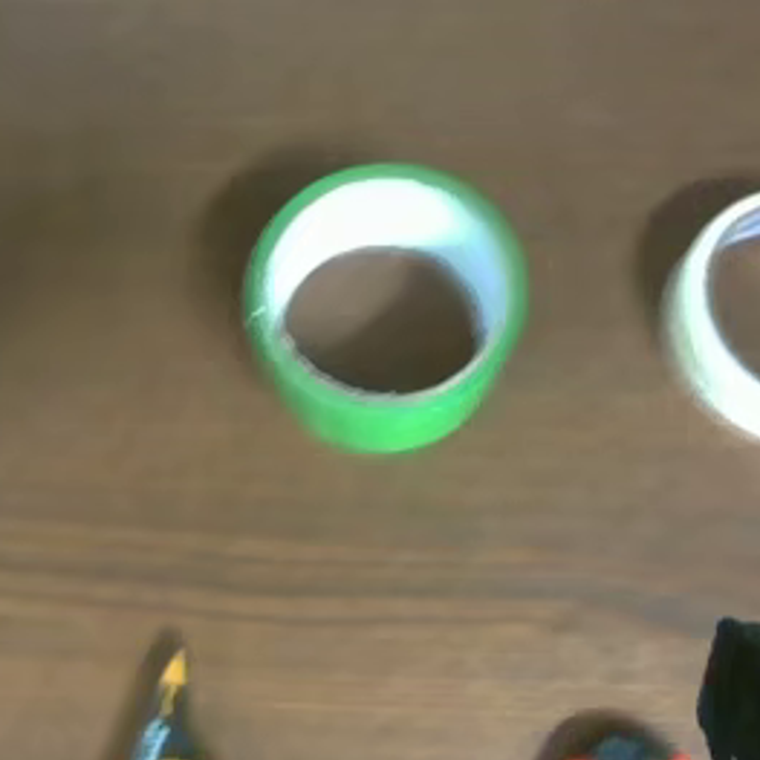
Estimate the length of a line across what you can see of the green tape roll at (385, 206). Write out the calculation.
Physical span ≈ 9.0 cm
Opposite edges: (273, 220), (490, 383)
Span in the image = √((490 - 273)² + (383 - 220)²) = 271 px
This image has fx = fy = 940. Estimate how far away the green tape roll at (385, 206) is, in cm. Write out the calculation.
Distance from the camera = focal length × physical span / span in the image = 940 × 9.0 / 271 = 31.2 cm
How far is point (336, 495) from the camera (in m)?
0.336
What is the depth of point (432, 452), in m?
0.338
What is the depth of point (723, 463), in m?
0.329
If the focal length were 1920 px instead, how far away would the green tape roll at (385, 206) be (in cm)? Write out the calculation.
Distance from the camera = focal length × physical span / span in the image = 1920 × 9.0 / 271 = 63.8 cm
